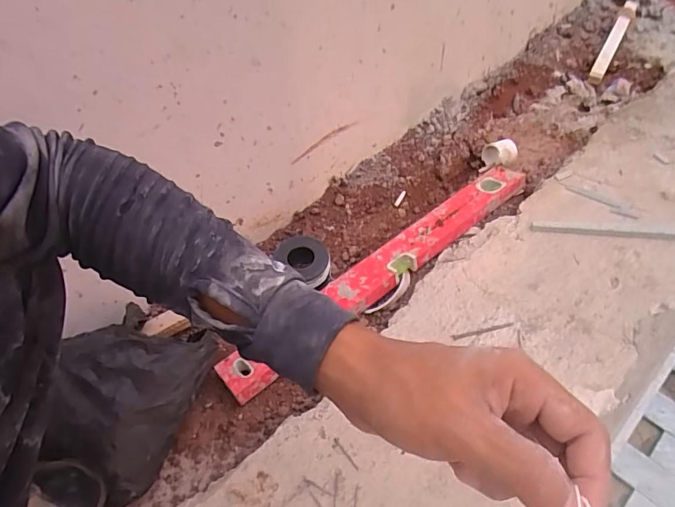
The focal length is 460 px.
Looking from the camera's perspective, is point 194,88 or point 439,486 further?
point 194,88

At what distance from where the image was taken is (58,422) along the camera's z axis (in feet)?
1.536

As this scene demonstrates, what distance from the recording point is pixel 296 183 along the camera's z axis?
2.410ft

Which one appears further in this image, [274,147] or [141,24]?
[274,147]

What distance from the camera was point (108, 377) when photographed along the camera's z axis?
0.505 m

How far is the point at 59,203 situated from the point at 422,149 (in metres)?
0.693

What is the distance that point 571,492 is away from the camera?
0.185 meters

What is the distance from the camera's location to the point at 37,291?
29.5 centimetres

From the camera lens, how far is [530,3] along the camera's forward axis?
0.946 m

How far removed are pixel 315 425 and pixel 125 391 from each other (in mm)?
214

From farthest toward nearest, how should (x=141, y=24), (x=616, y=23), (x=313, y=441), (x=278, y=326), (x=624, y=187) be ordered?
(x=616, y=23) → (x=624, y=187) → (x=313, y=441) → (x=141, y=24) → (x=278, y=326)

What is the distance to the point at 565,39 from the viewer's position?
41.53 inches

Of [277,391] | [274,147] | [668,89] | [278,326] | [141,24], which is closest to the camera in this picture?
[278,326]

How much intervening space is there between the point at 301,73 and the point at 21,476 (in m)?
0.534

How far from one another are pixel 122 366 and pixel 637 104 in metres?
0.982

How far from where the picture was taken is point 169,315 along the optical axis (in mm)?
621

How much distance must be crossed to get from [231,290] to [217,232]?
0.044m

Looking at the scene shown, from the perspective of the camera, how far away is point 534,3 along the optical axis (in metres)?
0.957

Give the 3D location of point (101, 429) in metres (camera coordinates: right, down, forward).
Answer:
(-0.246, 0.183, 0.478)

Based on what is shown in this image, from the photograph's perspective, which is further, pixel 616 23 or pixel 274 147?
pixel 616 23

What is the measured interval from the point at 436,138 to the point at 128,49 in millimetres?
571

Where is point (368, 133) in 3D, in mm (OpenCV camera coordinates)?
(53, -206, 792)

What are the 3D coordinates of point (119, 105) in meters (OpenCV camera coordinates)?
(-0.230, -0.155, 0.485)
